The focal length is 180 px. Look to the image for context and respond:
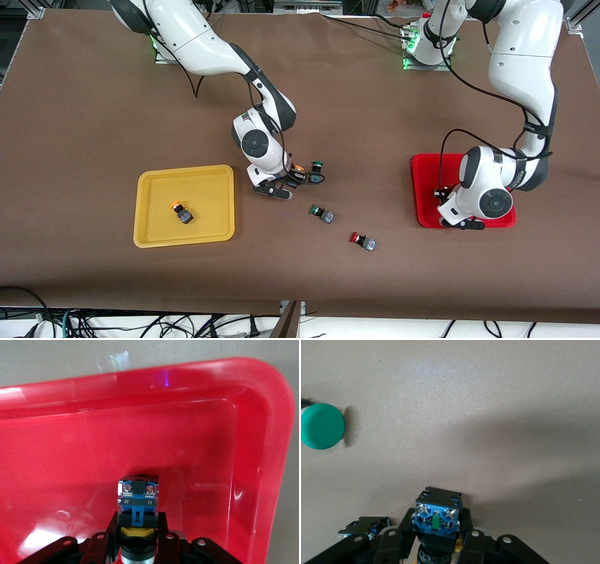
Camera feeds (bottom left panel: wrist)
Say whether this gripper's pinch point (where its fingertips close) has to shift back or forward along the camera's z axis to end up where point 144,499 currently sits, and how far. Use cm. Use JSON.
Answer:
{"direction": "back", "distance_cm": 3.3}

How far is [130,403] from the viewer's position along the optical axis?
0.464 feet

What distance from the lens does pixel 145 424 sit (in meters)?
0.148

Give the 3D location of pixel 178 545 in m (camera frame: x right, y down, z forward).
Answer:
(0.017, 0.055, 0.109)

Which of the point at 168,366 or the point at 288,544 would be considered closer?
the point at 168,366

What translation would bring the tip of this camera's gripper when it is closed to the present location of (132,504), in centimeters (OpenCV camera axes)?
(-0.3, -2.6, -3.4)

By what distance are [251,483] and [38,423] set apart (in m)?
0.184

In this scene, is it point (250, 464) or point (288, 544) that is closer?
point (250, 464)

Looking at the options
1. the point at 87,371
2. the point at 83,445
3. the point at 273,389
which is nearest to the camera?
the point at 273,389

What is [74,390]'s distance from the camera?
0.422 feet

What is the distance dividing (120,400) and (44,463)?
10.0 cm

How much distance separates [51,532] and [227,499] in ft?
0.657

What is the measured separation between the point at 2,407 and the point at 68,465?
0.069 metres

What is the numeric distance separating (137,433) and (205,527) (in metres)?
0.118

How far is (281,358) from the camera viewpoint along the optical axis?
0.387ft

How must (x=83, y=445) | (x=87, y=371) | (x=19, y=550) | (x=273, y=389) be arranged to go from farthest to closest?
(x=19, y=550) → (x=83, y=445) → (x=87, y=371) → (x=273, y=389)

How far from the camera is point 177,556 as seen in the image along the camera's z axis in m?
0.092

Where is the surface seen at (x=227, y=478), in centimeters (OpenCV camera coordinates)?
(6.7, 2.2, 15.8)

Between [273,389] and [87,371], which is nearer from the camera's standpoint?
[273,389]

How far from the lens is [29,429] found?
16.1 centimetres

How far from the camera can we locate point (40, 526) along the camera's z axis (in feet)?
0.690

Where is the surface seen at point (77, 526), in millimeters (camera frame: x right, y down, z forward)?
(-83, 82, 203)

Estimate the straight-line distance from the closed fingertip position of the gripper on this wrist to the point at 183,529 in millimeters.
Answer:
53

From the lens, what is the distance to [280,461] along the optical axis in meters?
0.123

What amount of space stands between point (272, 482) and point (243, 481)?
22mm

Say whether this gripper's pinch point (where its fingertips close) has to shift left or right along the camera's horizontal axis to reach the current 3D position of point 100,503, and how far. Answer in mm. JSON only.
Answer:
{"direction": "left", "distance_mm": 41}

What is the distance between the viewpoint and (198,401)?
0.446 feet
